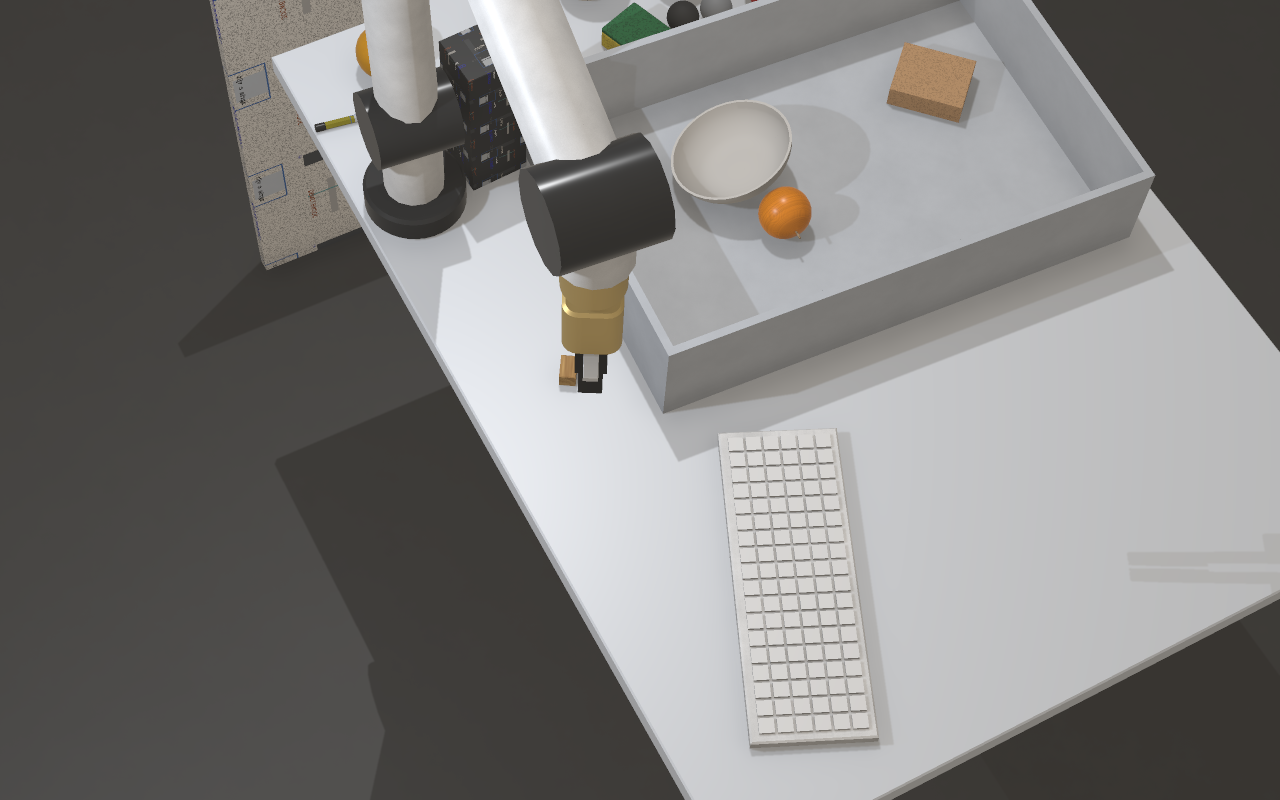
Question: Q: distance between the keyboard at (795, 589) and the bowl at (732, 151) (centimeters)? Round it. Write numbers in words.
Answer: fifty-seven centimetres

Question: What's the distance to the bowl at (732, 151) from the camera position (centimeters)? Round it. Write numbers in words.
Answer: two hundred forty-eight centimetres

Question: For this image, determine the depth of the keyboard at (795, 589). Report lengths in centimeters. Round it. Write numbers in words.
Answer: two hundred nineteen centimetres

